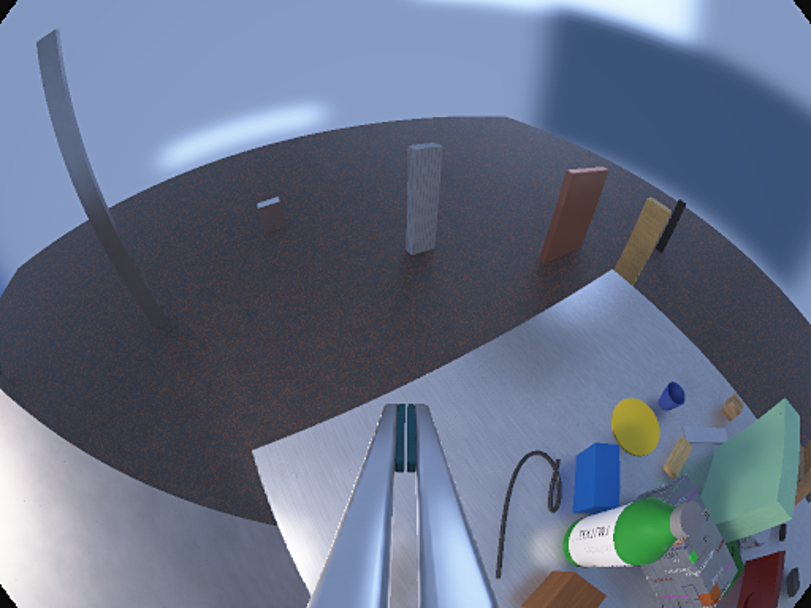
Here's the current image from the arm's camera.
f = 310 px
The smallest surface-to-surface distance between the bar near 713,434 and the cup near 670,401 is 3.8 cm.
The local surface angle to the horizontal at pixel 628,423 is 0 degrees.
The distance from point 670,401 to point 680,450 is 8.2 cm.
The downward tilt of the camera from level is 46 degrees.
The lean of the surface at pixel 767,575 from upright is 0 degrees.
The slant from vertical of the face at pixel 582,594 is 90 degrees.
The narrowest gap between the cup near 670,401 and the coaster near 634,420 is 2.4 cm.
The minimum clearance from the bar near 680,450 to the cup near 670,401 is 5.0 cm.
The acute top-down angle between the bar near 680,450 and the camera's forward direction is 58 degrees.
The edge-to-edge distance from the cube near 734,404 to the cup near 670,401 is 15.2 cm.
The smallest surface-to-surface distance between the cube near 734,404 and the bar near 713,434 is 3.2 cm.
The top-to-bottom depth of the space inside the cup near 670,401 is 2.6 cm.
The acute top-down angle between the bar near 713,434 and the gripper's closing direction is 15 degrees.
